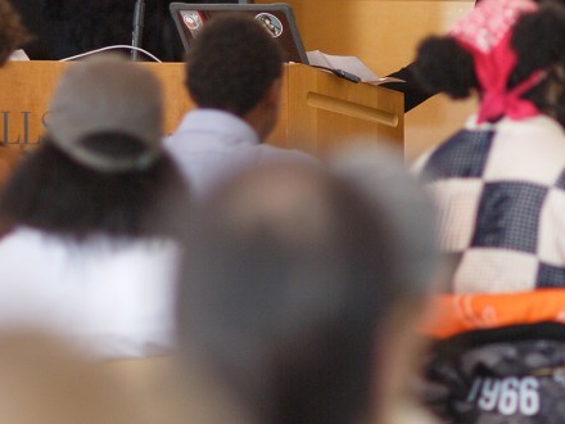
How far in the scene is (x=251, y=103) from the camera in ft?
16.5

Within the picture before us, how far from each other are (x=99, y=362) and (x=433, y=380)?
7.70 feet

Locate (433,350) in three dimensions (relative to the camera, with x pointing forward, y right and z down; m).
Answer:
(3.91, 0.21, 0.20)

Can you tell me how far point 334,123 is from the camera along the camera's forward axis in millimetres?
6612

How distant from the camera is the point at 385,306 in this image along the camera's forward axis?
1.70 m

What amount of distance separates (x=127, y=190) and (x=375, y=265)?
225cm

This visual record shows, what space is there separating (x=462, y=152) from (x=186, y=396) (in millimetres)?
2587

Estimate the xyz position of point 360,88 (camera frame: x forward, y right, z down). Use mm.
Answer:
(6845, 194, -309)

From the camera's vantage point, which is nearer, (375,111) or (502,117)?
(502,117)

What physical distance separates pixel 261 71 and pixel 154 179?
1.16m

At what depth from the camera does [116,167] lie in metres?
3.95

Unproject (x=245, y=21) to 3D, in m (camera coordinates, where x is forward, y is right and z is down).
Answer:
(5.19, -0.07, -0.36)

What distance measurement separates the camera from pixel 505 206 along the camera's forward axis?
4131mm

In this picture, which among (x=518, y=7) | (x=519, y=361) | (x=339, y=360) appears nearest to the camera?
(x=339, y=360)

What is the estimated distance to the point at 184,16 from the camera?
6.99m

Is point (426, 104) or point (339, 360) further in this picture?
point (426, 104)

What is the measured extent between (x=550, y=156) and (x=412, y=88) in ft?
11.4

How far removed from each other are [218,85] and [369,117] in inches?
81.0

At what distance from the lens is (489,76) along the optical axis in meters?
4.47

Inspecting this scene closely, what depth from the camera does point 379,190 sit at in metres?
1.75

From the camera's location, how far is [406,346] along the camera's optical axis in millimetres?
1779

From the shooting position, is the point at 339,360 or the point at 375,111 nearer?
the point at 339,360

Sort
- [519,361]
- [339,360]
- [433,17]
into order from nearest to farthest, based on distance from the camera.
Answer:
1. [339,360]
2. [519,361]
3. [433,17]
